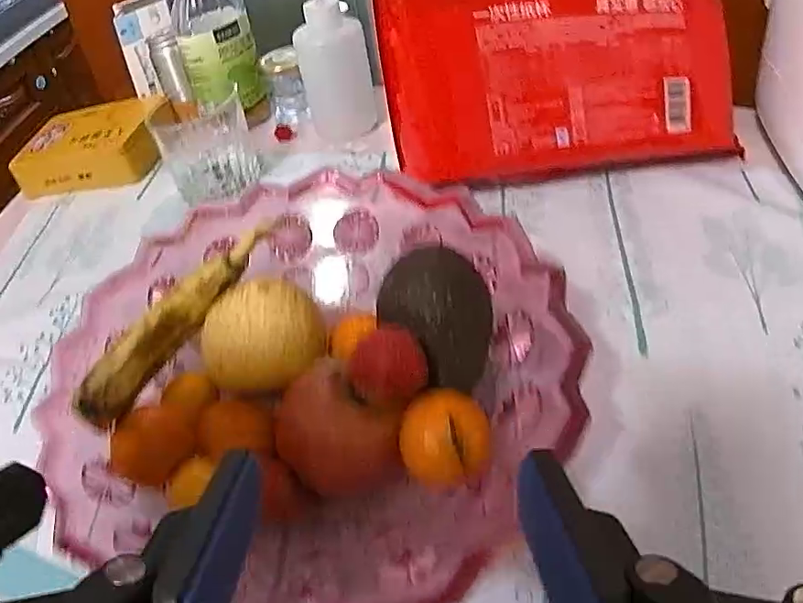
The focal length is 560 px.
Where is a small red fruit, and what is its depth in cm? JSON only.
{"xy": [387, 365], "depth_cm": 23.5}
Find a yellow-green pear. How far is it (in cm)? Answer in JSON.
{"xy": [263, 333], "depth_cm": 26.9}
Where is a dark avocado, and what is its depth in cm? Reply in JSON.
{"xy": [437, 305], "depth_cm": 25.3}
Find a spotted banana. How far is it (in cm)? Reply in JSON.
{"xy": [167, 325], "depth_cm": 28.7}
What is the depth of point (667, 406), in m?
0.280
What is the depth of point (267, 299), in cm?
27.4
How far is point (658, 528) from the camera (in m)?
0.238
